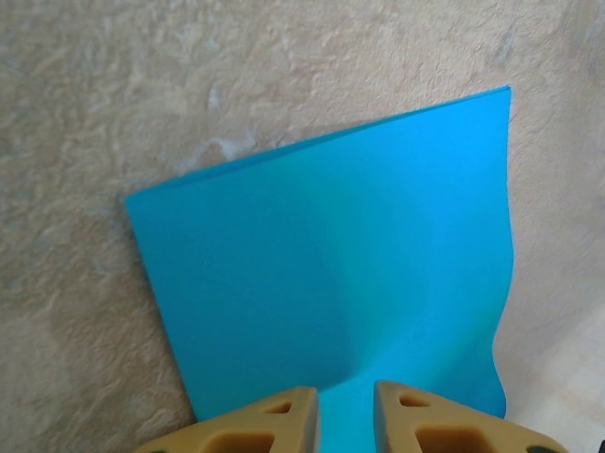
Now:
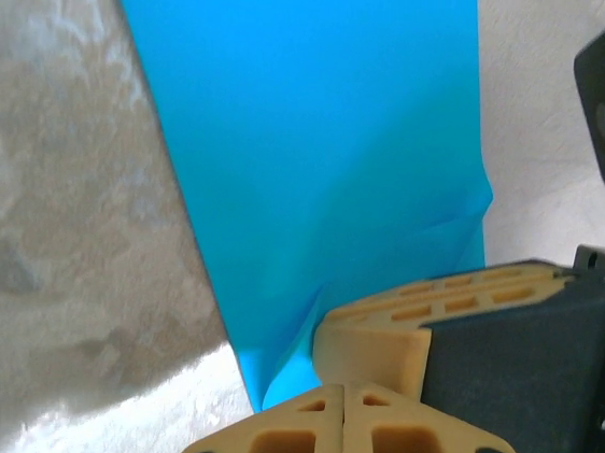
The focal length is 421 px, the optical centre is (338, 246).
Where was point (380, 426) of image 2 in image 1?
on the gripper
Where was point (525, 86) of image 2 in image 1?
[541, 271]
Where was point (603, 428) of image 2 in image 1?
out of view
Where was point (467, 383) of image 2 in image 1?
out of view
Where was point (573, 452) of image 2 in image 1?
out of view
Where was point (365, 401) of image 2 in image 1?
on the gripper
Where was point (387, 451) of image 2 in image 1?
on the gripper
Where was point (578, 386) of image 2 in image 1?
out of view
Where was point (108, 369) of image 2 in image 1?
out of view
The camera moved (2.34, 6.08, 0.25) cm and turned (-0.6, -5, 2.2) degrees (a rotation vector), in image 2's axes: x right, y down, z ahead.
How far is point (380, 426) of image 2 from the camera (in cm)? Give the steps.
Match in image 1: it moves with the camera, so can't triangulate
Estimated depth ≈ 7.1 cm
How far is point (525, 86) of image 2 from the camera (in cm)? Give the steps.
Match in image 1: (541, 271)
Lens distortion: small
Corrected for the turn = (541, 271) rotated by (0.6, 5, -2.2) degrees = (589, 259)
Shift in y = 259 − 86 = 173 px
Pixels from centre = 259 − 246 = 13 px
Depth = (focal length × move down − pixels from centre × move ahead) ÷ shift = (421 × 6.08 − 13 × 0.25) ÷ 173 = (2559.68 − 3.25) ÷ 173 = 2556.43 ÷ 173 = 14.8 cm
